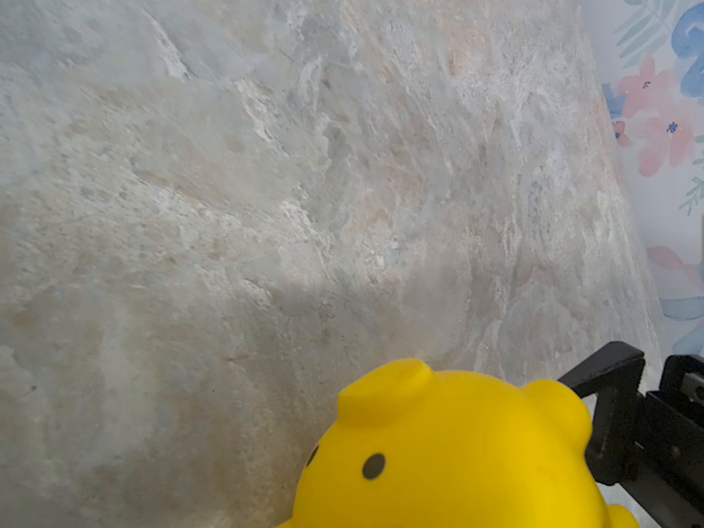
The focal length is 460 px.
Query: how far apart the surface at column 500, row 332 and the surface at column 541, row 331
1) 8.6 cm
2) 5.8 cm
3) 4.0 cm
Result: 2
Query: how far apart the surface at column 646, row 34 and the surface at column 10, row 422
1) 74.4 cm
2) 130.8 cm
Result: 1
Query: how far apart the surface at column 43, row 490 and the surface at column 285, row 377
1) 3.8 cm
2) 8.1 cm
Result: 2
